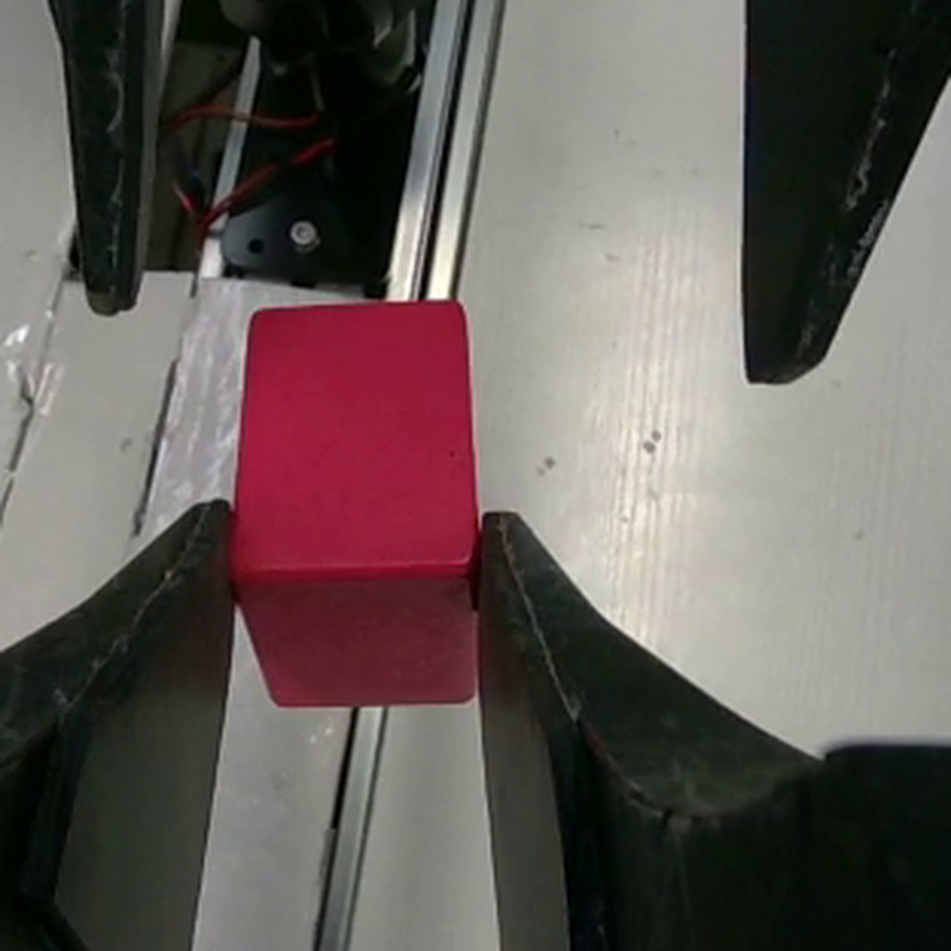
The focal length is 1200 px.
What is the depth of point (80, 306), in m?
0.49
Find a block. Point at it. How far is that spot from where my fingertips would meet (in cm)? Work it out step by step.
Where the fingertips would meet: at (354, 535), depth ≈ 14.9 cm
Block: at (358, 489), depth ≈ 14.6 cm
Forward = object depth - fingertip depth = 14.6 - 14.9 = -0.3 cm
Right of the fingertips ≈ 0.1 cm
Down from the fingertips ≈ -0.6 cm
Distance = sqrt(forward^2 + right^2 + down^2) = sqrt((-0.3)^2 + 0.1^2 + (-0.6)^2) = 0.7 cm
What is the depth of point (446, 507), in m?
0.14
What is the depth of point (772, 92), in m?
0.17
